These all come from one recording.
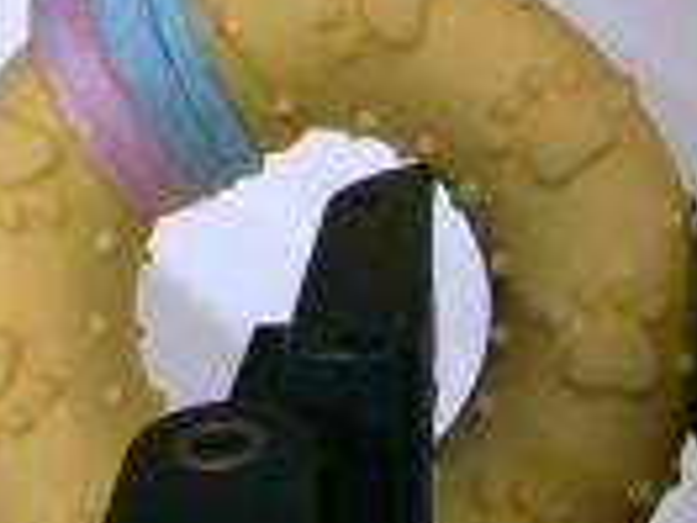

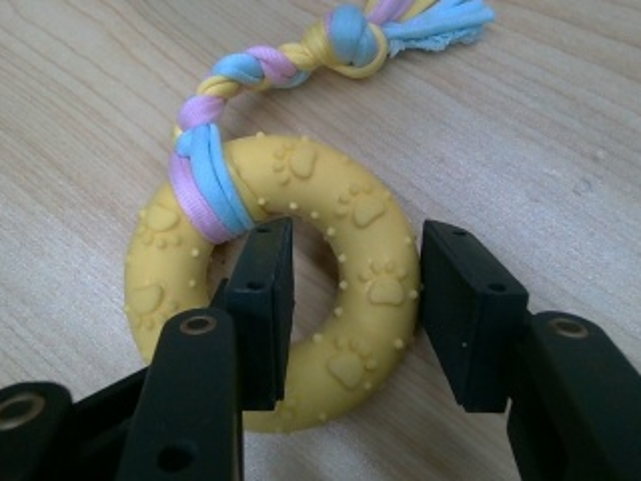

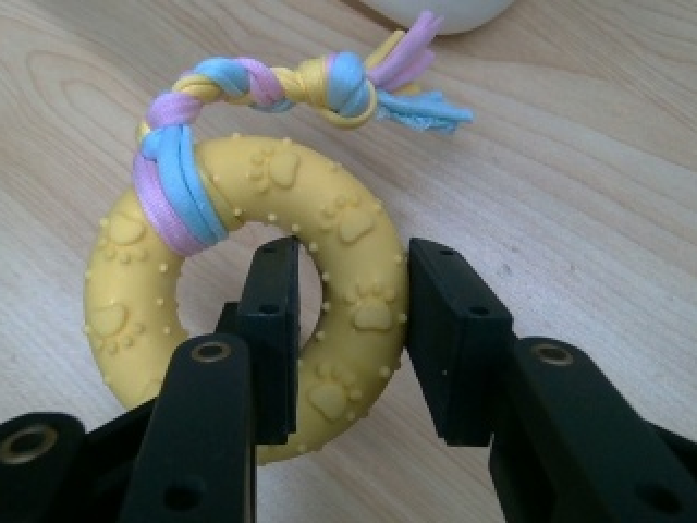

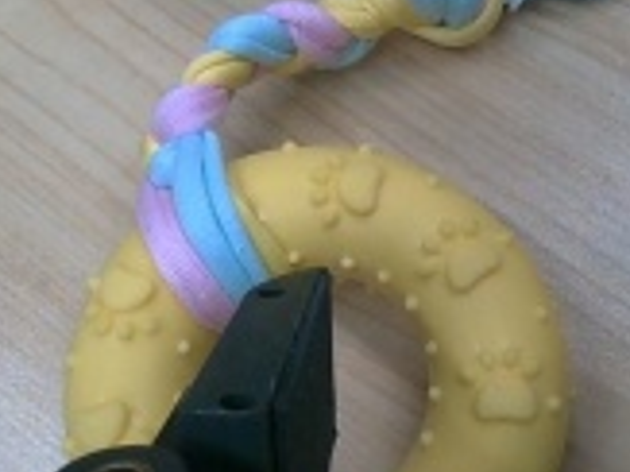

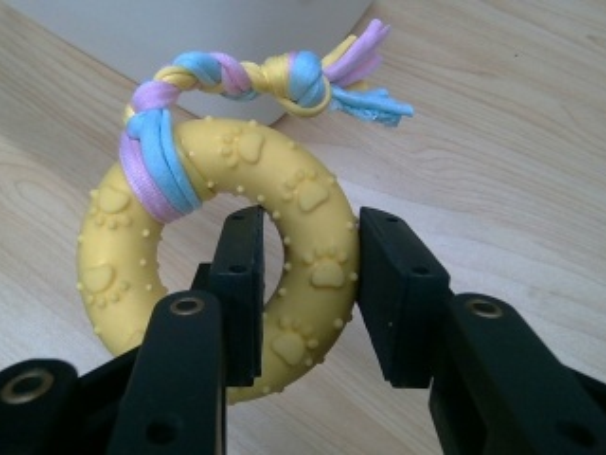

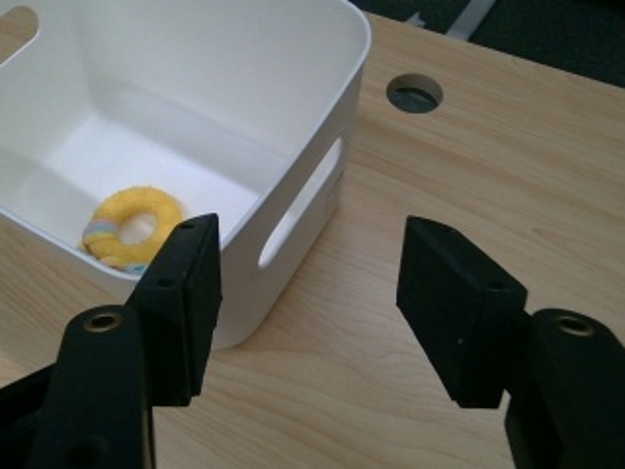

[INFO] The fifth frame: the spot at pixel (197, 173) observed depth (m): 0.094
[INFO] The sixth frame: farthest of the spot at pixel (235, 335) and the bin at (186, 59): bin at (186, 59)
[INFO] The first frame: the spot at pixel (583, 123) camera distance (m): 0.092
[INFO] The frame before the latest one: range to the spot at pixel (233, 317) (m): 0.075
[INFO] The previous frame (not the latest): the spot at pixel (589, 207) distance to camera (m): 0.246
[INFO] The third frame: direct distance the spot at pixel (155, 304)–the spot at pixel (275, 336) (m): 0.033
